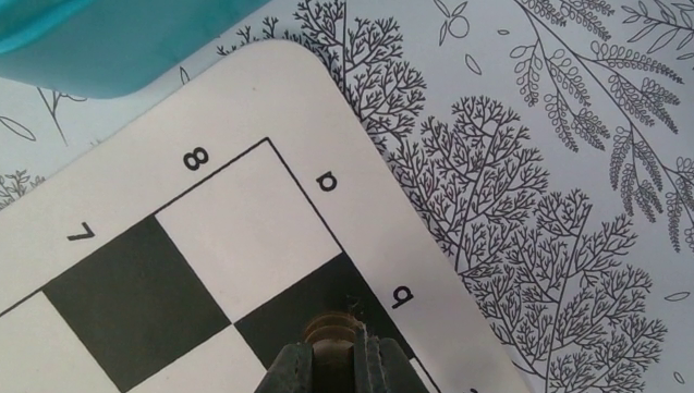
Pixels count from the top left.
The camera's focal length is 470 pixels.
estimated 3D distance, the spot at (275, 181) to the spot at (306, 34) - 4.0 cm
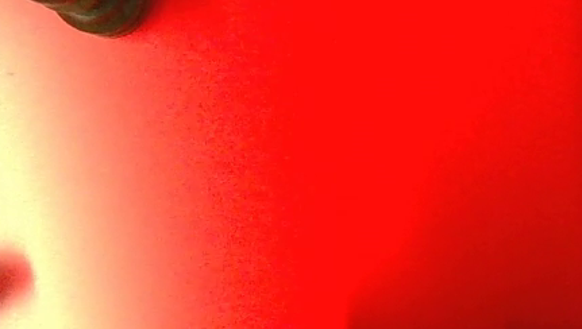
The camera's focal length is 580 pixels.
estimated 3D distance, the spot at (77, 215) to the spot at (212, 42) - 4.2 cm
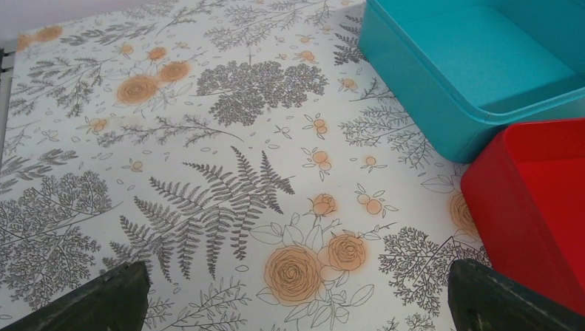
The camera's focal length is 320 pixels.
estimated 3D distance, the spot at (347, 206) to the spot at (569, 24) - 29.0 cm
